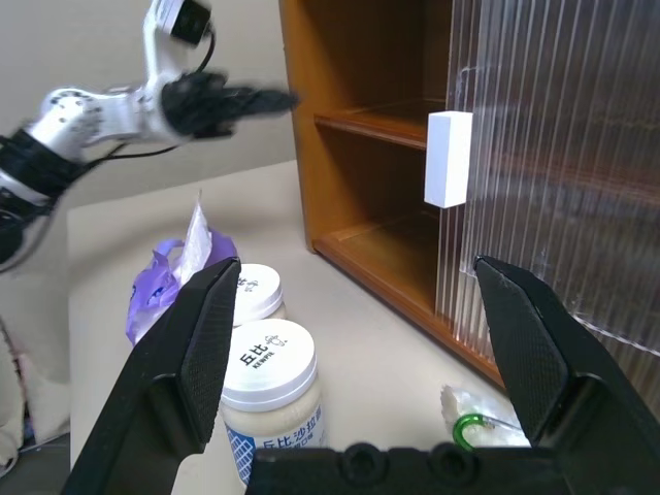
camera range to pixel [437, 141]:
0.24 m
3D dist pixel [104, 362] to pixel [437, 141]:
0.31 m
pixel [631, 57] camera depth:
0.16 m
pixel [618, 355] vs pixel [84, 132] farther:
pixel [84, 132]
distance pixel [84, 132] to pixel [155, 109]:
0.08 m
